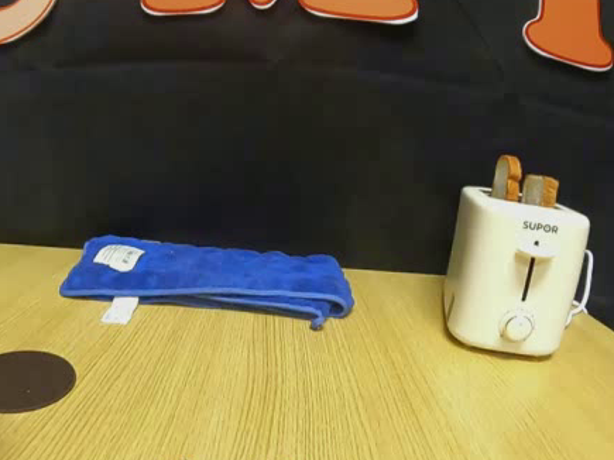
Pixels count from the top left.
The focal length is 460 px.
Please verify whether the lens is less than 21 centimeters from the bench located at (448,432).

no

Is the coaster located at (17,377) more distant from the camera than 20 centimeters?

yes

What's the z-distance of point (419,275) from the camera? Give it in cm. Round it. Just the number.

65

